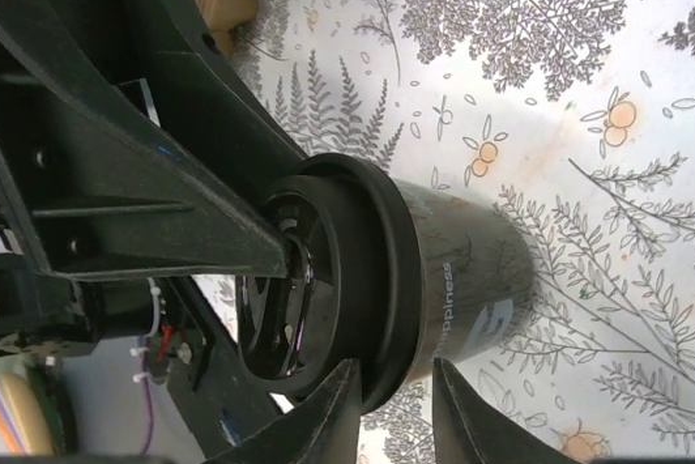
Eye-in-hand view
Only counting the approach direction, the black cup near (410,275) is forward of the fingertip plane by 2 cm.
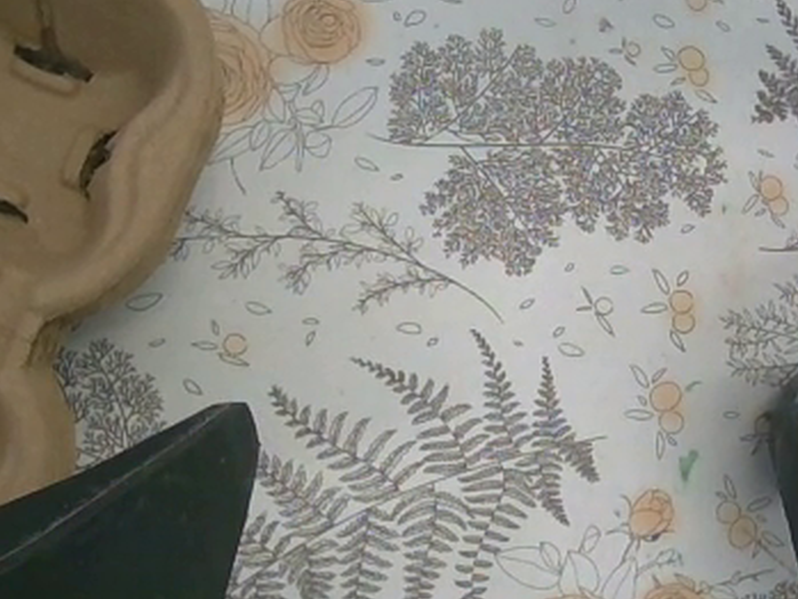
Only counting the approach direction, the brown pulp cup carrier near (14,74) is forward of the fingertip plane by 14 cm.
